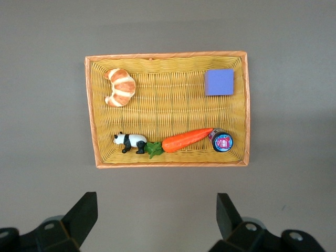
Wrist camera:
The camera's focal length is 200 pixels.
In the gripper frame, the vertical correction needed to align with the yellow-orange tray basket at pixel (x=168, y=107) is 0.084 m up.
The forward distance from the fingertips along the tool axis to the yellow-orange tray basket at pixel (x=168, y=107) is 0.405 m.
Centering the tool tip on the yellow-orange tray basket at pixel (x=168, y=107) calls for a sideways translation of 0.006 m right.
